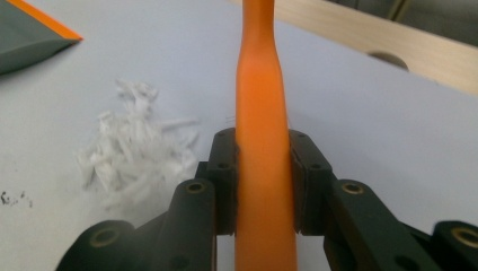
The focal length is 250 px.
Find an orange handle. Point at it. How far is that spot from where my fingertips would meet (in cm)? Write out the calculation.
Where the fingertips would meet: at (258, 149), depth ≈ 11.2 cm
Orange handle: at (264, 234), depth ≈ 7.6 cm
Ahead = object depth − fingertip depth = 7.6 − 11.2 = -3.6 cm
Right of the fingertips ≈ -0.1 cm
Down from the fingertips ≈ 2.4 cm
Straight-line distance = √(ahead² + right² + down²) = √((-3.6)² + (-0.1)² + 2.4²) = 4.3 cm
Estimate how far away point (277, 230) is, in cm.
7.7
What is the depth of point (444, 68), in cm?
26.4
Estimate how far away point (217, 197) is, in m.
0.078
